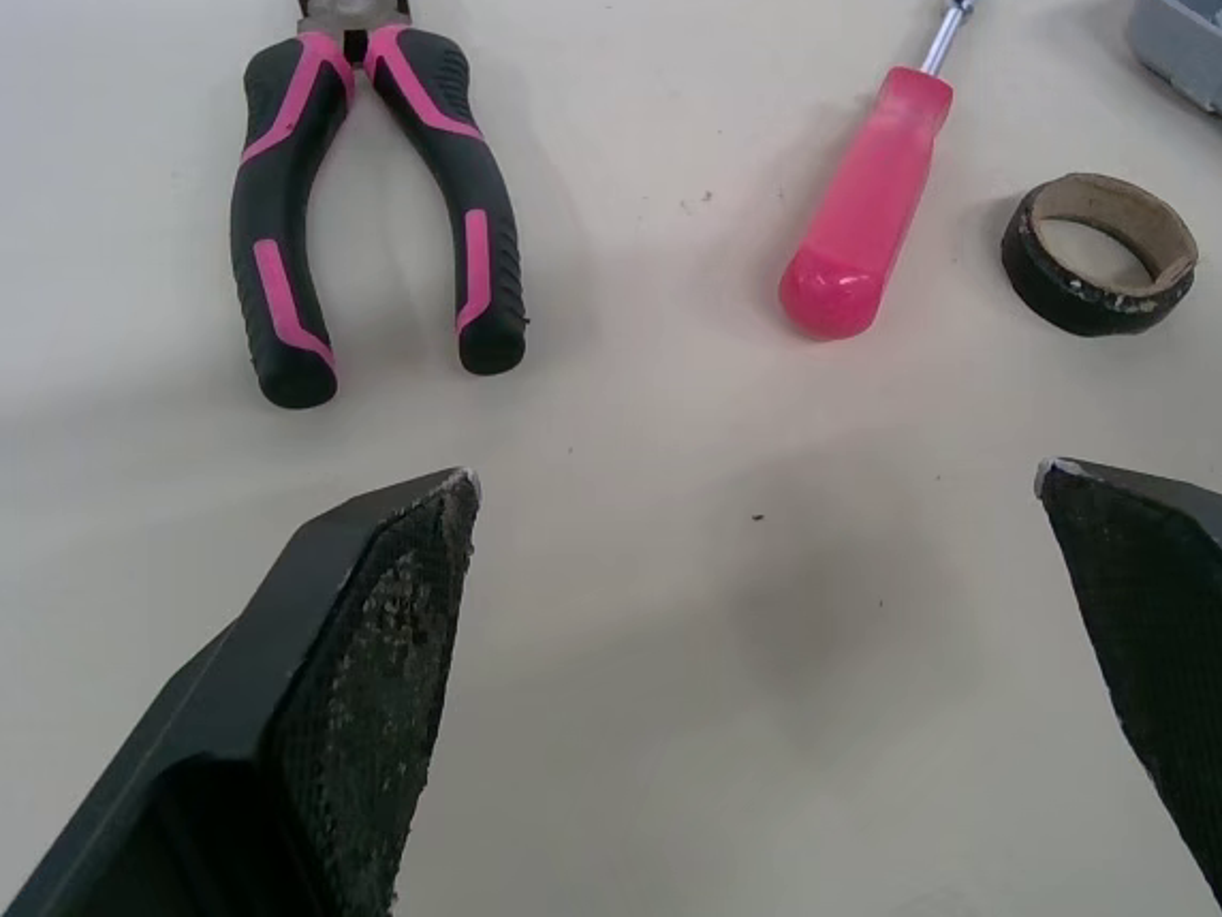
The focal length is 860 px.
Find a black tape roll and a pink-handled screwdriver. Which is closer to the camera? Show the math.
Black tape roll: at (1126, 212), depth: about 20.2 cm
Pink-handled screwdriver: at (834, 281), depth: about 17.3 cm
Compare the depths: 17.3 < 20.2
Closer to the camera: pink-handled screwdriver
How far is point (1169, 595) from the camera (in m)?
0.078
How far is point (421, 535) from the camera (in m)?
0.084
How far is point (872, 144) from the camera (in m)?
0.198
